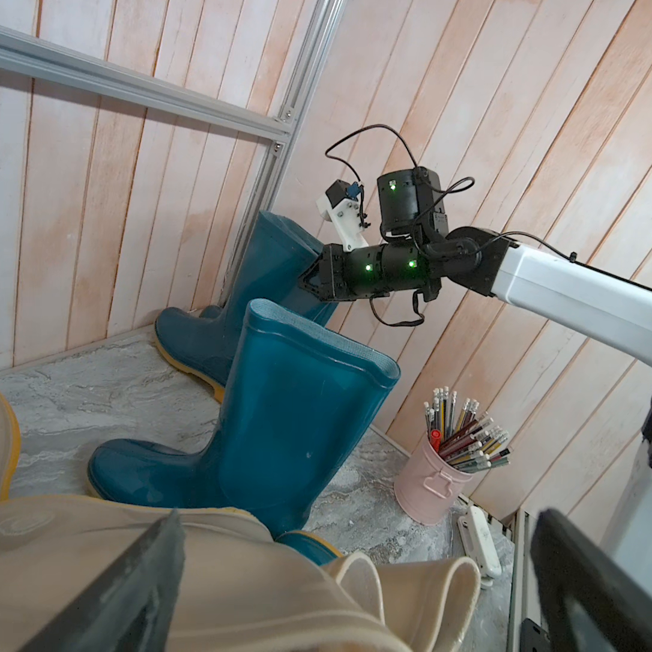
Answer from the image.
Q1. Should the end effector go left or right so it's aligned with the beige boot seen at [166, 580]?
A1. Left, judging by the image.

